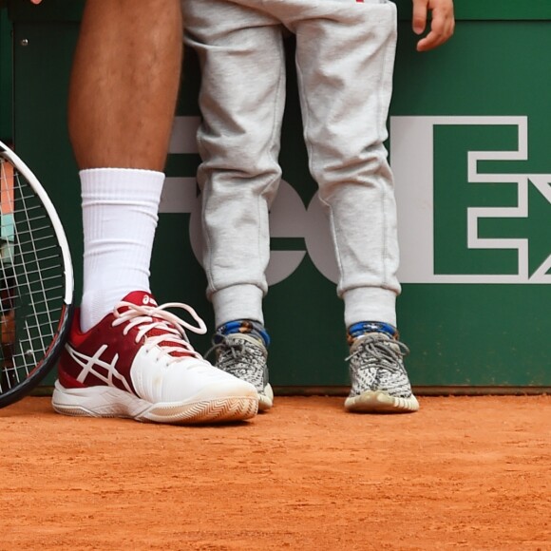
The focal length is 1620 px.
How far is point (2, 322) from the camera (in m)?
2.364
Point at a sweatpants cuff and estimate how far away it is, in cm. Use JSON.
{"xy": [237, 304], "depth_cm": 232.6}
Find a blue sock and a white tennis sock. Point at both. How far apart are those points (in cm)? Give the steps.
Blue sock: pixel (243, 330), depth ≈ 231.4 cm
White tennis sock: pixel (116, 237), depth ≈ 219.9 cm
Offset across the image ≈ 21.4 cm
Depth offset = 231.4 - 219.9 = 11.5 cm
Total distance = √(offset across the image² + depth offset²) = √(21.4² + 11.5²) = 24.3 cm
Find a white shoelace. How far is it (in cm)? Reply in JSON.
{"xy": [161, 325], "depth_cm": 216.6}
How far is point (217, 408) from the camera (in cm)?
205.0
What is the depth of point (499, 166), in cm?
251.2
